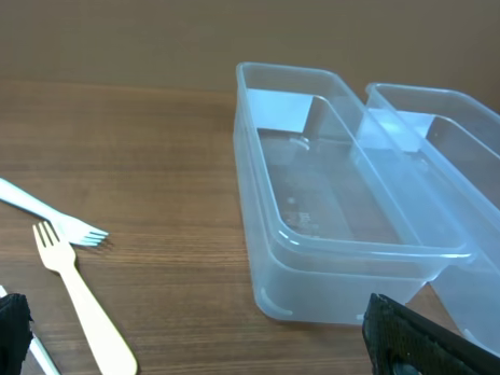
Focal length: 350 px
Question: Give the two-axis move, ignoring depth, that centers the gripper on the cream fork at <113, 355>.
(a) left: 5.8 cm; down: 13.5 cm (b) right: 5.8 cm; down: 13.5 cm (c) right: 5.8 cm; up: 13.5 cm (d) left: 5.8 cm; up: 13.5 cm
Answer: (a) left: 5.8 cm; down: 13.5 cm

Question: Figure out the distance from the fingertips to the white plastic fork at <82, 234>.
(a) 82.7 cm (b) 45.3 cm (c) 151.0 cm (d) 24.8 cm
Answer: (d) 24.8 cm

Question: Moving forward 6.3 cm along where it's aimed, does the hand stay short of the cream fork at <113, 355>?
(a) No (b) Yes
Answer: (b) Yes

